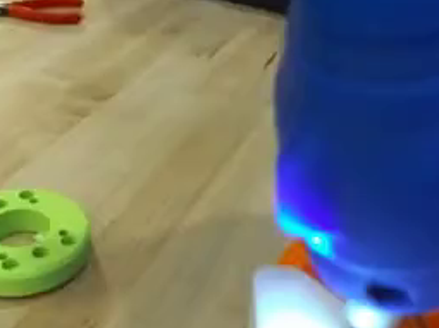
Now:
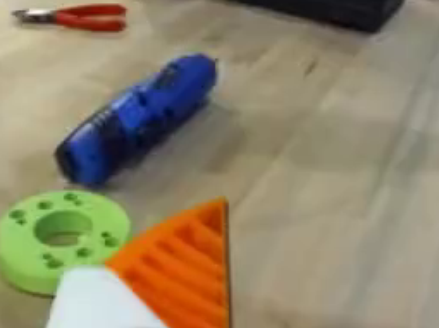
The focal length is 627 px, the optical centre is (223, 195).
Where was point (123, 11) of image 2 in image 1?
[80, 3]
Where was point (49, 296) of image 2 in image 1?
[5, 297]
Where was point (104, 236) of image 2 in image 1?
[61, 234]
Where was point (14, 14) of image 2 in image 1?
out of view
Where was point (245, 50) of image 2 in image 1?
[205, 43]
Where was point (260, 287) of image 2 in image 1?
[223, 283]
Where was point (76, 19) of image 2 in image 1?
[32, 12]
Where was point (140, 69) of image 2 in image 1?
[98, 63]
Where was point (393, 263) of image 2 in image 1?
hidden
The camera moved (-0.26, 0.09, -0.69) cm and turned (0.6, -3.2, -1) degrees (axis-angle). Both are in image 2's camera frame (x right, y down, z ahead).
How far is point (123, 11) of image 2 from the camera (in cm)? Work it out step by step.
Match in image 1: (80, 3)
Lens distortion: small
Corrected for the turn = (80, 3) rotated by (-0.6, 3.2, 1) degrees = (120, 10)
Disparity in x = 120 - 123 = -3 px, too small to triangulate
Depth: about 76.3 cm
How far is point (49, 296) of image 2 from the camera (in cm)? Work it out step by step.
Match in image 1: (5, 297)
Lens distortion: small
Corrected for the turn = (5, 297) rotated by (-0.6, 3.2, 1) degrees = (41, 298)
Disparity in x = 41 - 49 = -8 px, too small to triangulate
Depth: about 38.5 cm
